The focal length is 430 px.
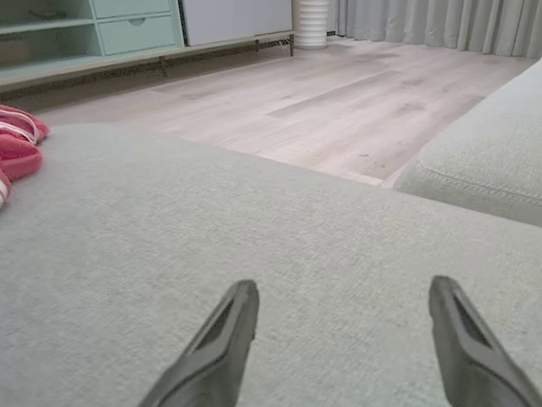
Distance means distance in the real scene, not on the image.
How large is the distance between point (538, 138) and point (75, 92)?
7.439 ft

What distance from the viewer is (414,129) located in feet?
5.57

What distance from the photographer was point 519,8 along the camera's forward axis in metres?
3.04

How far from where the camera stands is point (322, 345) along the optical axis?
0.20 metres

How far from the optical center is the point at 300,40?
333.8 cm

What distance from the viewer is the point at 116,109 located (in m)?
2.05

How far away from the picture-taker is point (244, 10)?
2689mm

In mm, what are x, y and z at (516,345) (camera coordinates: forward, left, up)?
(183, -117, -67)

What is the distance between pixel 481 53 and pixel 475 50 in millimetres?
99

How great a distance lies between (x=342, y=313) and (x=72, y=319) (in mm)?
140

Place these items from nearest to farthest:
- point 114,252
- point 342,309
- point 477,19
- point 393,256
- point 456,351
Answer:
1. point 456,351
2. point 342,309
3. point 393,256
4. point 114,252
5. point 477,19

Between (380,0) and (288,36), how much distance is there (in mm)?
1094

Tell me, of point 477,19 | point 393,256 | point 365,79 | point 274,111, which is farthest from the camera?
point 477,19

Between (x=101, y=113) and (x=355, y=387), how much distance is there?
203.5 cm

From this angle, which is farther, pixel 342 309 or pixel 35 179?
pixel 35 179

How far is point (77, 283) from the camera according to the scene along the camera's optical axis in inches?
10.25

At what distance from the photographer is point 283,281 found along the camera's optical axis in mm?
243

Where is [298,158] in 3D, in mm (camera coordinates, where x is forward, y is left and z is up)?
(1475, -96, 151)

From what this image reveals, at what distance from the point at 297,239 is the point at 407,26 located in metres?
3.84

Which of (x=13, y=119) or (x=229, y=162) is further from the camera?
(x=13, y=119)

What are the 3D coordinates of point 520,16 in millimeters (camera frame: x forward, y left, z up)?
(3050, -1828, 1389)

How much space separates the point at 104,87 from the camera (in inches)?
95.52

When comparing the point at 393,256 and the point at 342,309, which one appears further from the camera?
the point at 393,256
